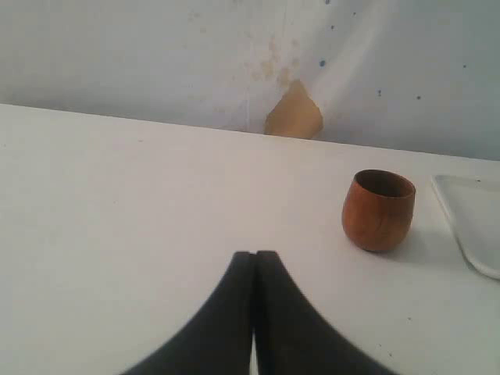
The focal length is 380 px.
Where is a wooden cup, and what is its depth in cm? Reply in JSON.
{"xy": [377, 212], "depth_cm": 40.8}
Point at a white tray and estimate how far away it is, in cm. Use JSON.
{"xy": [469, 201], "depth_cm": 57.1}
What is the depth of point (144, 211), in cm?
47.7
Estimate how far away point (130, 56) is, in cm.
71.6
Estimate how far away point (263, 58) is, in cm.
69.1
